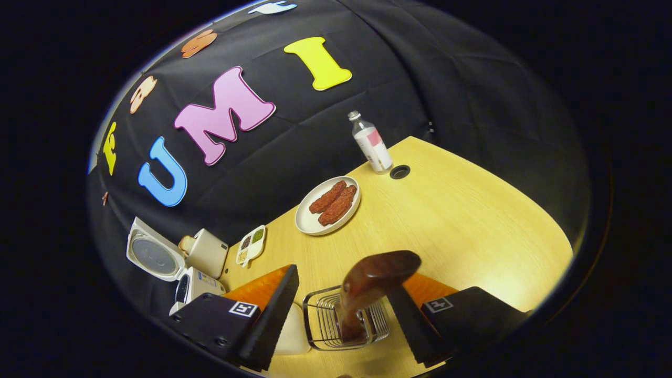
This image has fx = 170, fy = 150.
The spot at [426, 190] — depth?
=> About 31.3cm from the camera.
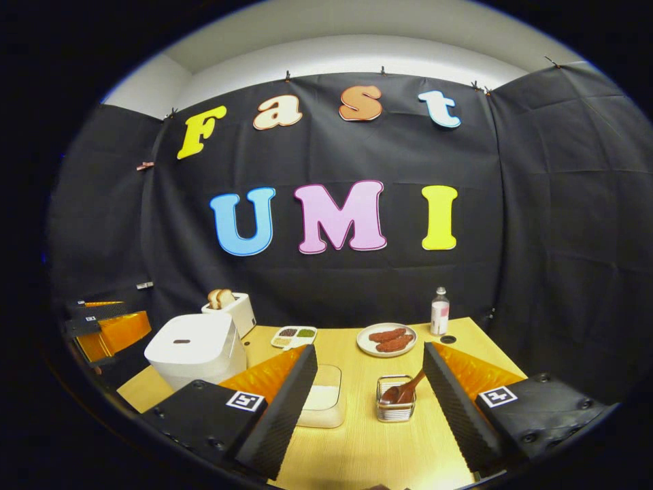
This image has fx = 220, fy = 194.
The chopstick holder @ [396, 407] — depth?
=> About 27.5cm from the camera.
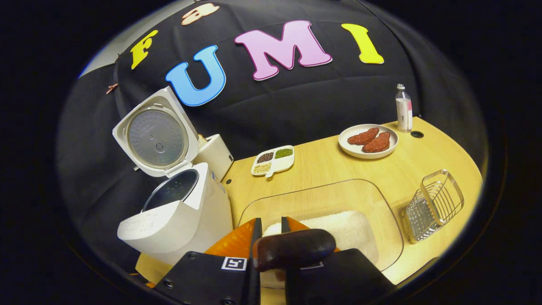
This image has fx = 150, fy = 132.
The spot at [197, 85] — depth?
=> About 55.3cm from the camera.
